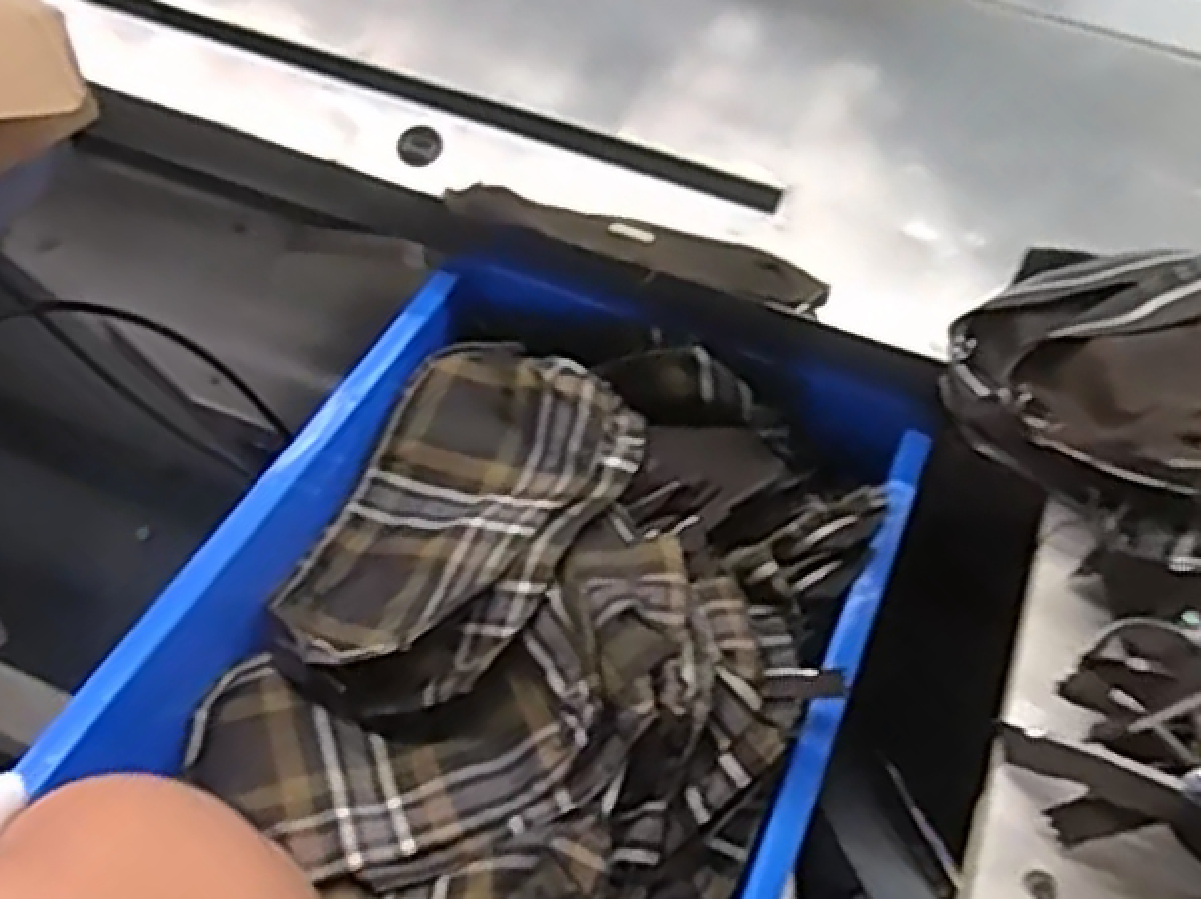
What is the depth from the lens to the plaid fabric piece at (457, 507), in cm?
75.1
